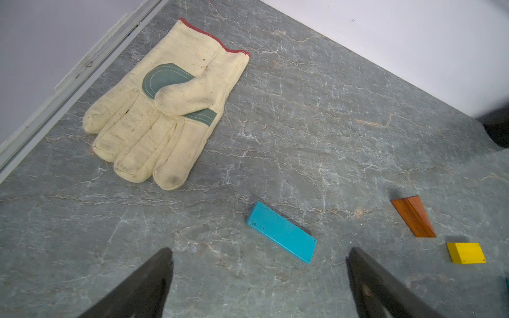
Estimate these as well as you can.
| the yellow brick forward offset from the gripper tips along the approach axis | 12.9cm. |
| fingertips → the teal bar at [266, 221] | 12.9cm. |
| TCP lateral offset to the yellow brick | 33.8cm right. |
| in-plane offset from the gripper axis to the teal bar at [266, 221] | 1.1cm right and 7.8cm down. |
